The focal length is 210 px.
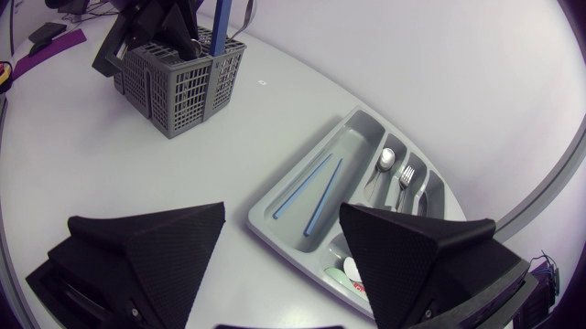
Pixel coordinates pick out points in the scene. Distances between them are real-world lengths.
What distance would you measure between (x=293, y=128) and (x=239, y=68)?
22.8 centimetres

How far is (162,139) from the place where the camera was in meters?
0.27

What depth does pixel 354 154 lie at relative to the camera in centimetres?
40.3

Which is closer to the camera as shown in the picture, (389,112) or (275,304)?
(275,304)

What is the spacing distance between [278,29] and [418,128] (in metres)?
0.59

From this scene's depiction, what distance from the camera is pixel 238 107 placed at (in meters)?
0.38

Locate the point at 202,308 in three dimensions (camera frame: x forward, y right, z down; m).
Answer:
(0.151, -0.081, 0.152)

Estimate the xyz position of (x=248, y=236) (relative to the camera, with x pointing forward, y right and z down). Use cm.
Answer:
(22.5, -4.2, 9.5)

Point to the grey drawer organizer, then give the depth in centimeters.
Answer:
(356, 128), 45.1 centimeters

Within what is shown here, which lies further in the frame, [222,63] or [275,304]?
[222,63]

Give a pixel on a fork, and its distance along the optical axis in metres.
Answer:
(408, 178), 0.402 metres

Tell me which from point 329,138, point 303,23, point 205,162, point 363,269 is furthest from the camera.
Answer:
point 303,23

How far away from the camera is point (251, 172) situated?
11.38 inches

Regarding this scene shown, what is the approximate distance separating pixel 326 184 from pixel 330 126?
0.17 m

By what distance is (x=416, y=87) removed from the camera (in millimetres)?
517

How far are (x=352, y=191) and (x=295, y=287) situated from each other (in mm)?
151

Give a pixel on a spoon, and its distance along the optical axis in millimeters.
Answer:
[387, 157], 402 millimeters

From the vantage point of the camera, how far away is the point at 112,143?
22.5cm

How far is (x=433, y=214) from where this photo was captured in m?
0.33

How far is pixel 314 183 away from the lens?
31.5cm
